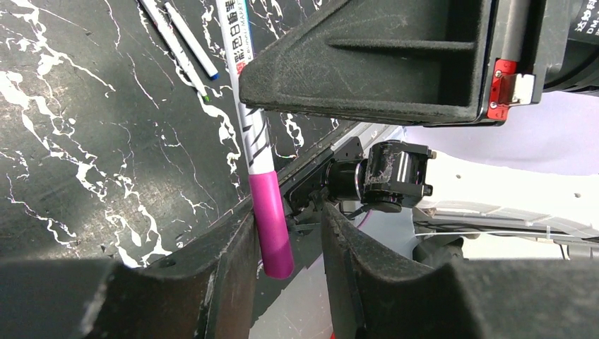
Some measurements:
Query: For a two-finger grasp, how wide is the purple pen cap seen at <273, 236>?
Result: 0.011 metres
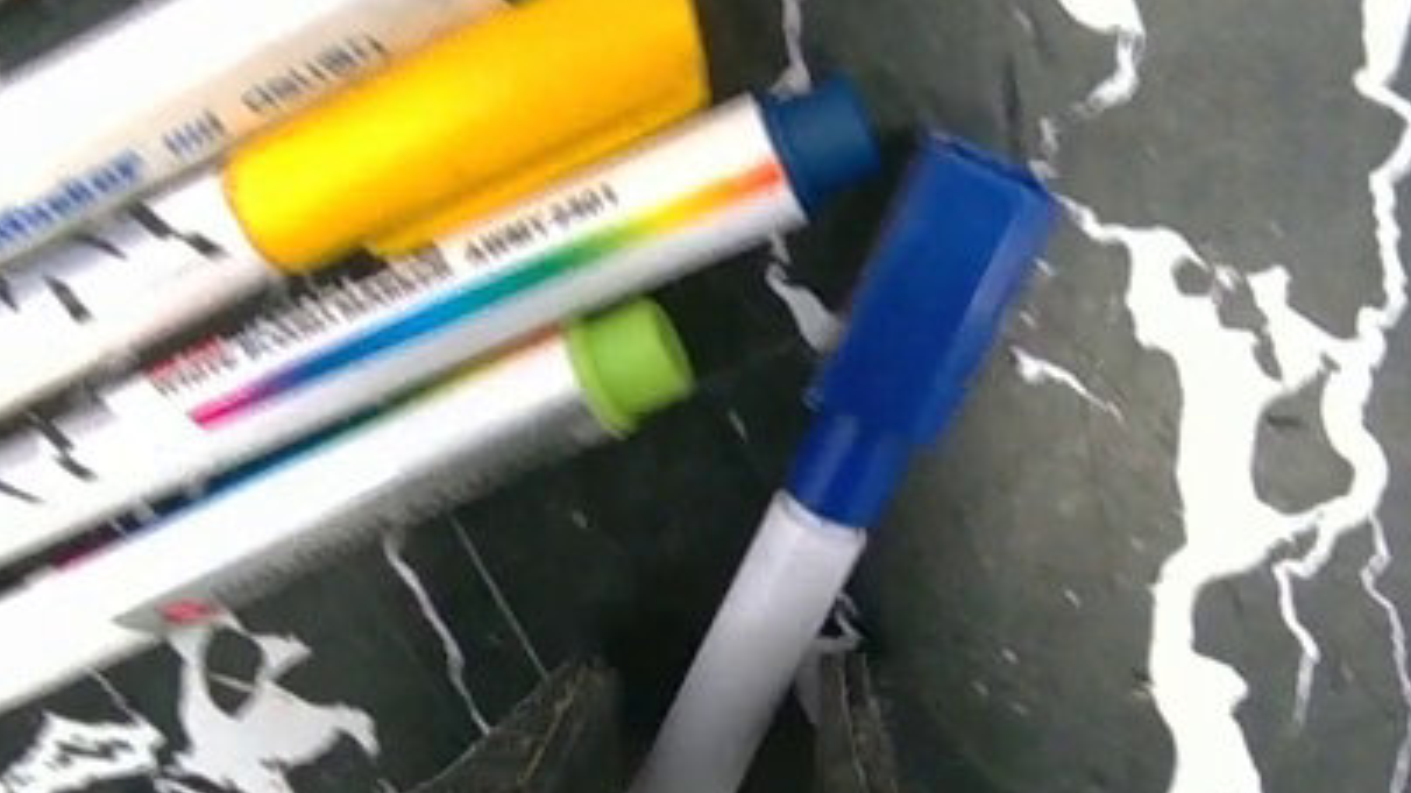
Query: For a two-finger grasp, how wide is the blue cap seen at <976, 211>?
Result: 0.012 metres
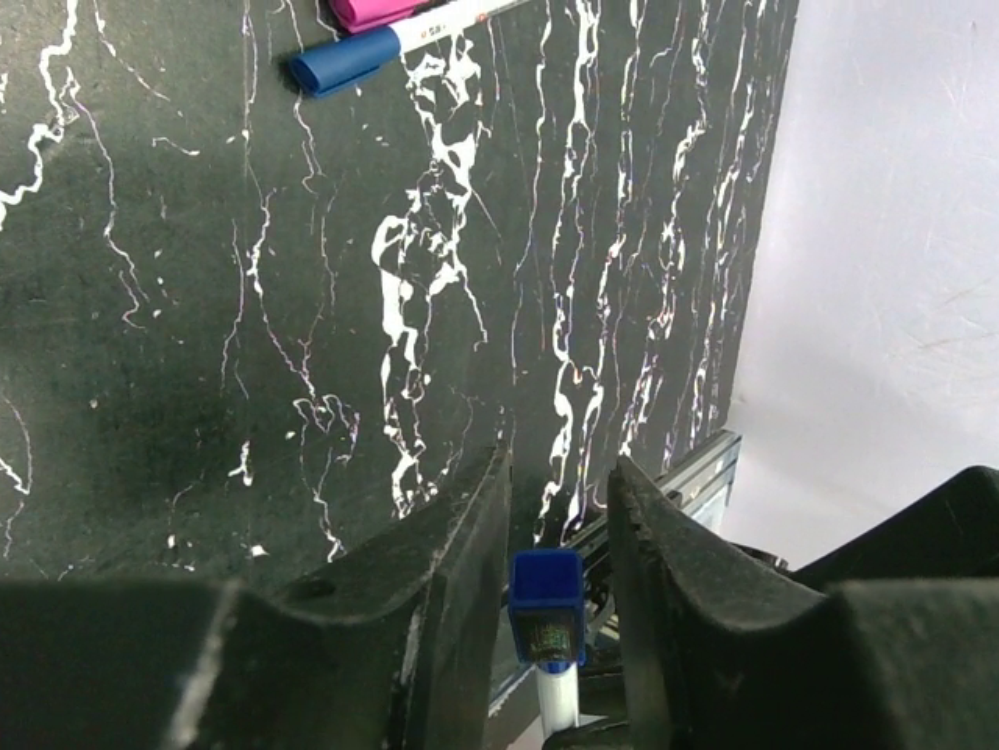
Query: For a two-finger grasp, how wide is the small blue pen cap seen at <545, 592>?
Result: 0.013 metres
